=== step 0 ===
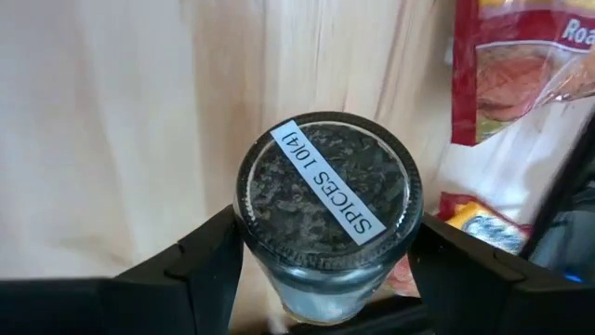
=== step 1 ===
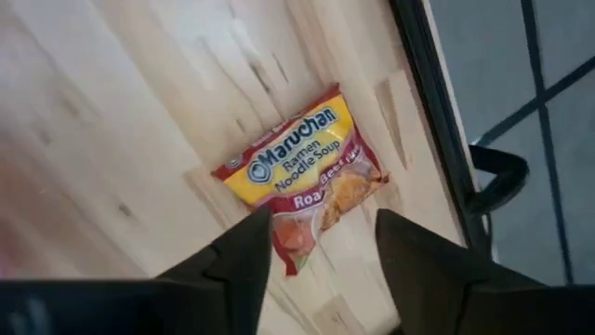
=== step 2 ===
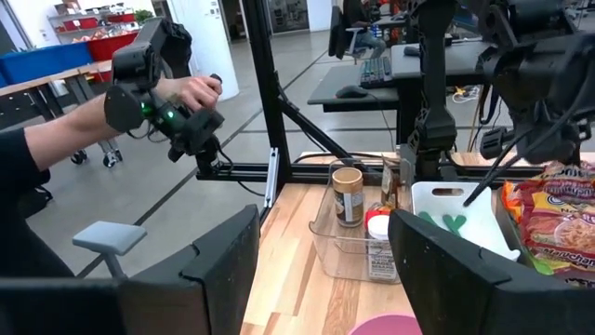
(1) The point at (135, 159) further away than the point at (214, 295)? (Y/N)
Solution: Y
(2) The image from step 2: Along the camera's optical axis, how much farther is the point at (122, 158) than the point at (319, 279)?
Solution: 289.9 centimeters
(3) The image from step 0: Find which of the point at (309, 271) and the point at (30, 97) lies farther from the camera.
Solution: the point at (30, 97)
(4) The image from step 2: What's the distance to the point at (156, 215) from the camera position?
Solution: 237.2 centimeters
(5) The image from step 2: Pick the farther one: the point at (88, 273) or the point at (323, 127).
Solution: the point at (323, 127)
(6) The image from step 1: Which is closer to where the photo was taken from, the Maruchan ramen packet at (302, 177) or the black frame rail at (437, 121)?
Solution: the Maruchan ramen packet
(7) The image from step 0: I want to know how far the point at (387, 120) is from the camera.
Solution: 20.8 centimeters
